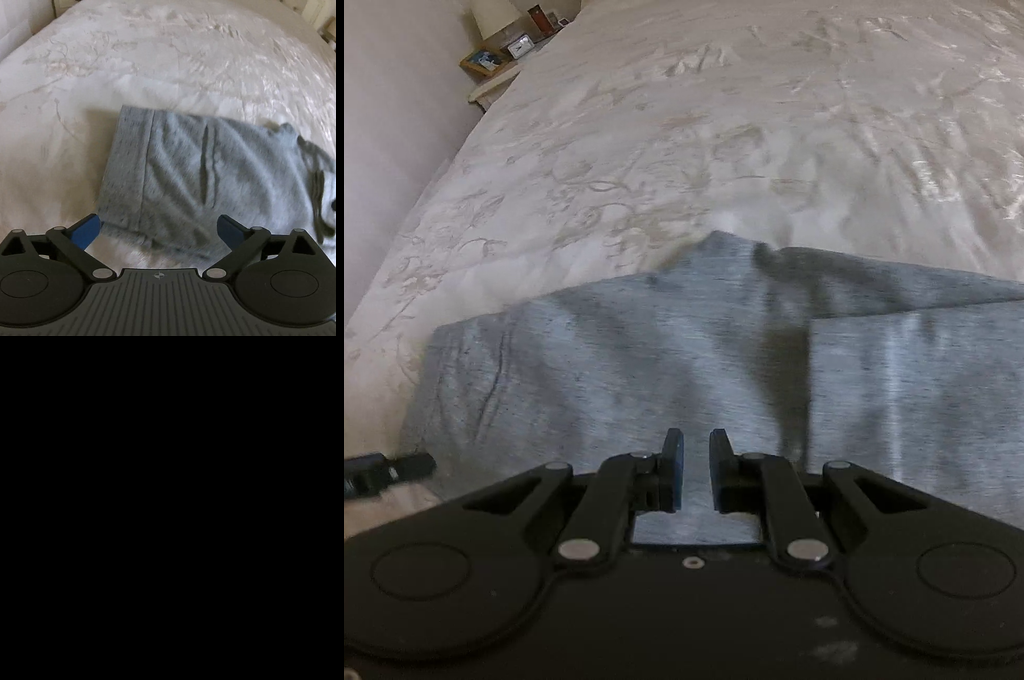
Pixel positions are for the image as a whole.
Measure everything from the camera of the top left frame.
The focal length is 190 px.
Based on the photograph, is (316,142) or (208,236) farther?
(316,142)

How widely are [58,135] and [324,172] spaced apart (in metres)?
0.405

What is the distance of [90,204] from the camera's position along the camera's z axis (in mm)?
168

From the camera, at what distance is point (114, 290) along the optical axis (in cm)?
5.0

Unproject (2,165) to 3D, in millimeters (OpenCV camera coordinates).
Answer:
(-187, -4, 158)

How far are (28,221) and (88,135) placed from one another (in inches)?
4.47

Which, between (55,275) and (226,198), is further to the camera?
(226,198)

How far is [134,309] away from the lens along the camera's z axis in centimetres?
4.3

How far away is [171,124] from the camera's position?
214 millimetres

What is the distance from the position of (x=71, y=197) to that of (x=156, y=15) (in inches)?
21.63

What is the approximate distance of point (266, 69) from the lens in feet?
1.294

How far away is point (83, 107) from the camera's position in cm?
21.7

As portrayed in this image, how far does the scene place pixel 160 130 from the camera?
0.675 feet

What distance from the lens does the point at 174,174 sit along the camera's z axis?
19.3 cm

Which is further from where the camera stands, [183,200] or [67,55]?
[67,55]

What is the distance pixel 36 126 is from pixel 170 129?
6.34 inches

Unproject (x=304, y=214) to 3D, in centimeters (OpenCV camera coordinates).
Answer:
(19.6, 6.5, 21.9)
